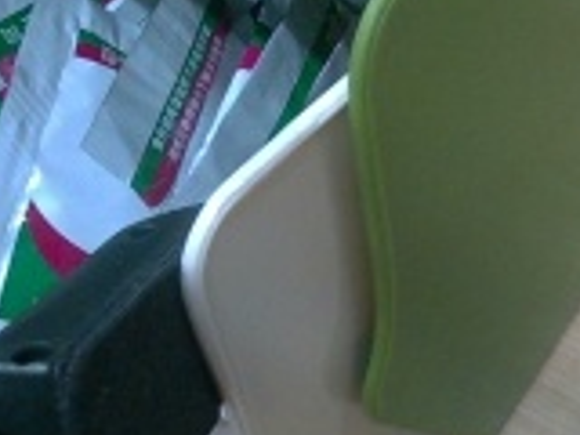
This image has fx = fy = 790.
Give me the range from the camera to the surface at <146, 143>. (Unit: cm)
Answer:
17.5 centimetres
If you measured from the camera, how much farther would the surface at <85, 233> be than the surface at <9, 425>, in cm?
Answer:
10.3 centimetres
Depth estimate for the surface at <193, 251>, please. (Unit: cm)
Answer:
7.9 centimetres
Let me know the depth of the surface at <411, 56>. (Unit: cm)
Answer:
9.0 centimetres
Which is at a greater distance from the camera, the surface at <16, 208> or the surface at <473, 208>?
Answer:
The surface at <16, 208>
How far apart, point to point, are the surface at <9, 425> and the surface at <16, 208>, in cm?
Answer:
11.0 centimetres
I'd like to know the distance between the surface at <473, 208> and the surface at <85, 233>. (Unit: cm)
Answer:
8.5 centimetres
